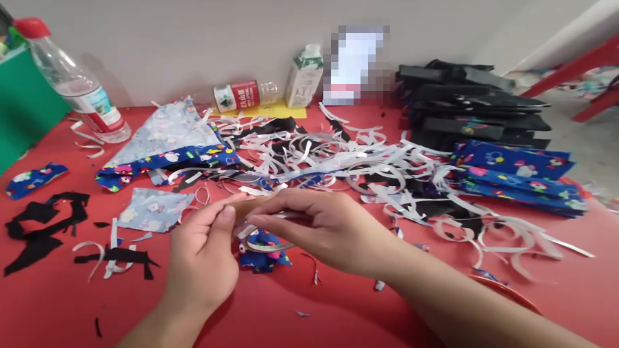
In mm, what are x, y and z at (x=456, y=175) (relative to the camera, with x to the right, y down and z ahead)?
(207, 6, 433)

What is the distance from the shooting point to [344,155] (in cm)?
39.4

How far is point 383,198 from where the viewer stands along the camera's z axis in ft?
1.193

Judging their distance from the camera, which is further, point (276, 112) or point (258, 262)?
point (276, 112)

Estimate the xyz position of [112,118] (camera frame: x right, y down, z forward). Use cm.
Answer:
(-32.3, -13.3, 28.8)

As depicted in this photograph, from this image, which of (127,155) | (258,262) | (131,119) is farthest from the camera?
(131,119)

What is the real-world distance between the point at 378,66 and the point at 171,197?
19.92 inches

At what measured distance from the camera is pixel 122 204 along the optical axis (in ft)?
0.801

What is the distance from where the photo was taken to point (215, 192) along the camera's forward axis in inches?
11.91

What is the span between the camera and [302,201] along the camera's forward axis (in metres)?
0.191

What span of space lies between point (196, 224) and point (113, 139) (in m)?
0.344

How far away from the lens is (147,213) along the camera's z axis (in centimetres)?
24.5

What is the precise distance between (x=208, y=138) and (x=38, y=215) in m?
0.312

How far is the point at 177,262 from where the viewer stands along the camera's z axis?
0.142 m

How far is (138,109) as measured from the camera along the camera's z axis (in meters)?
0.443

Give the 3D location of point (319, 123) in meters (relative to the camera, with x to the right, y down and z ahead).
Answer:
(0.015, -0.135, 0.483)

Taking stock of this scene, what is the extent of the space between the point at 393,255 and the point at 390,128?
0.395 metres

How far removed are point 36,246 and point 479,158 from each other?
653mm

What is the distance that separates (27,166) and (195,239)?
397mm

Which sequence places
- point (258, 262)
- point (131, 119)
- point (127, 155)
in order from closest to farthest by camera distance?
point (258, 262) < point (127, 155) < point (131, 119)

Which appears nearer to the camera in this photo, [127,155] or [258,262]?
[258,262]

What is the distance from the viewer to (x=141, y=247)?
0.214 m

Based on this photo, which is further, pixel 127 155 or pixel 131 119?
pixel 131 119
